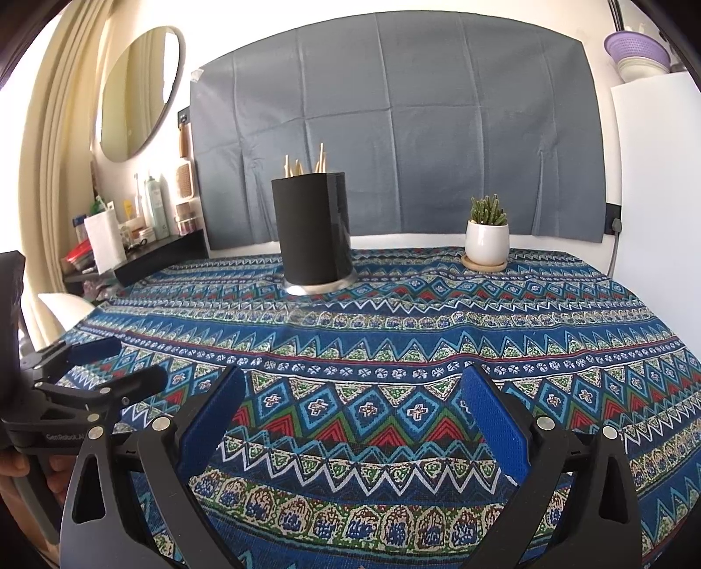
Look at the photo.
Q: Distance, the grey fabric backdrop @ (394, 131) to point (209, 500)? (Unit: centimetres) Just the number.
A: 67.5
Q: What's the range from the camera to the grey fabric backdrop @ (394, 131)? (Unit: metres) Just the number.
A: 0.534
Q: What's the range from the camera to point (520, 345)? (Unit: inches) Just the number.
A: 8.6
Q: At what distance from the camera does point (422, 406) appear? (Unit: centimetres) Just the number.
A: 17.5
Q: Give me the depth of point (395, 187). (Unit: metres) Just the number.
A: 0.590
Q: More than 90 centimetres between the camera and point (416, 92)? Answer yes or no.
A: no
